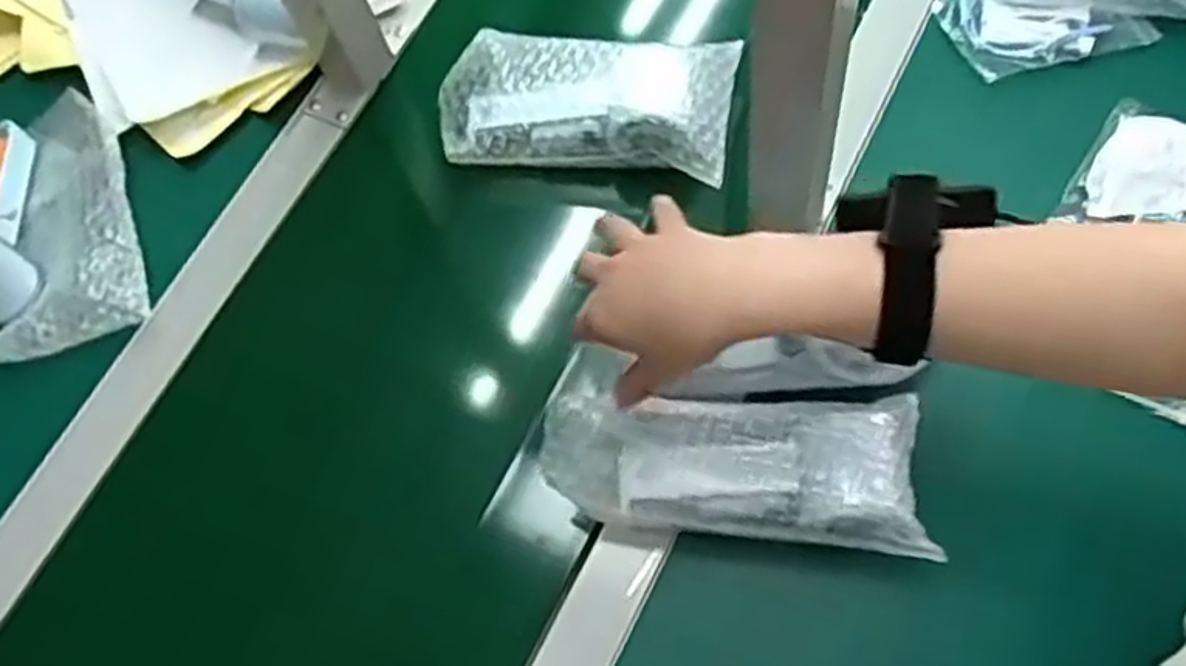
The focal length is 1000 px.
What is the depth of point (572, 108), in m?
0.651
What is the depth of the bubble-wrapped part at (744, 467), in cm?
53.9
